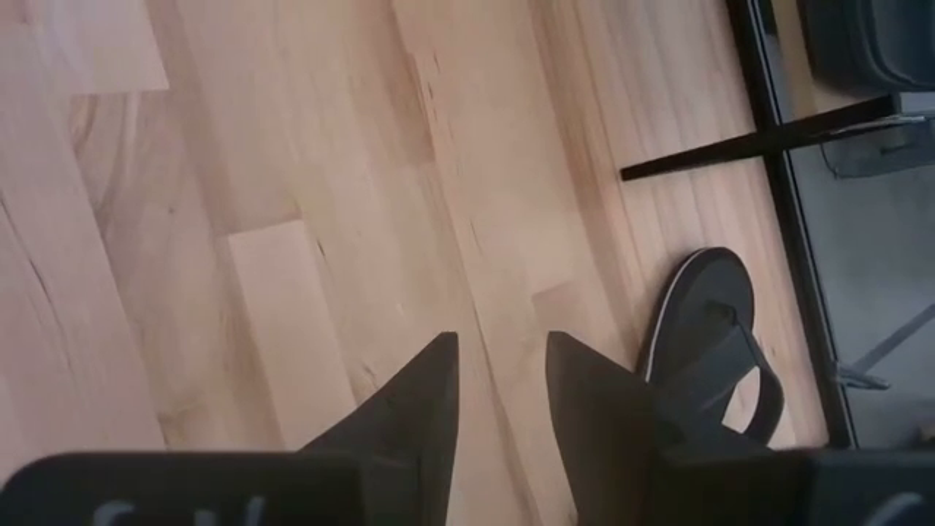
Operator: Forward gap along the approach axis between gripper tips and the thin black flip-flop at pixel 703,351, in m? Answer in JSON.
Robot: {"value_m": 0.212}
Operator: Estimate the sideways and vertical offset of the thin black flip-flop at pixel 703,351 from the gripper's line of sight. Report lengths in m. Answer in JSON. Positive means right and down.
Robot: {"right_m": 0.167, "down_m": 0.129}
